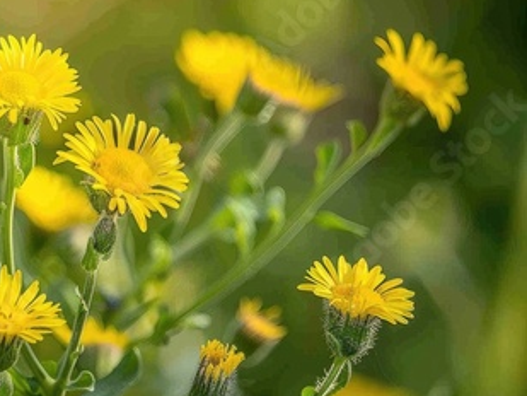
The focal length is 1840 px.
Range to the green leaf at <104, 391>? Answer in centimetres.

45.0 cm

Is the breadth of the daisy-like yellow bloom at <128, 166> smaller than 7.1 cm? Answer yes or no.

yes

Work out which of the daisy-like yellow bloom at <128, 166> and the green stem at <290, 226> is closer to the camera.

the daisy-like yellow bloom

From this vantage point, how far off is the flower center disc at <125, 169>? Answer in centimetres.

41.4 cm

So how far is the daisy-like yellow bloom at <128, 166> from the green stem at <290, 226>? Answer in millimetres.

100 mm

